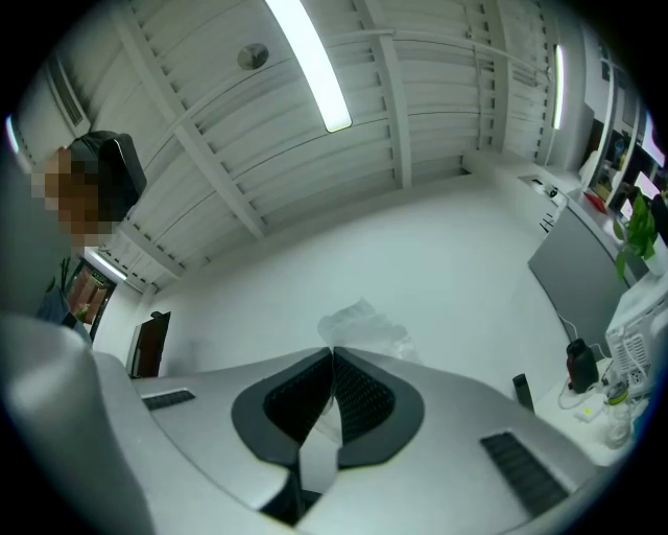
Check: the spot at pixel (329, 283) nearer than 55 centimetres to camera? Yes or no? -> no
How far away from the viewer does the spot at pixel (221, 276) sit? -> From the viewpoint of this photo, the spot at pixel (221, 276) is 161.3 centimetres away.
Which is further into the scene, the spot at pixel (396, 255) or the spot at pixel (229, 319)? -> Of the spot at pixel (396, 255) and the spot at pixel (229, 319), the one sitting further away is the spot at pixel (229, 319).
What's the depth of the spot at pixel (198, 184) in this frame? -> The spot at pixel (198, 184) appears at a camera distance of 121.2 centimetres.
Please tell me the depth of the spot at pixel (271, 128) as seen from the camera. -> The camera depth at the spot at pixel (271, 128) is 101.1 centimetres.
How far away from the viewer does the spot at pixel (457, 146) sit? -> In this image, the depth of the spot at pixel (457, 146) is roughly 121.8 centimetres.
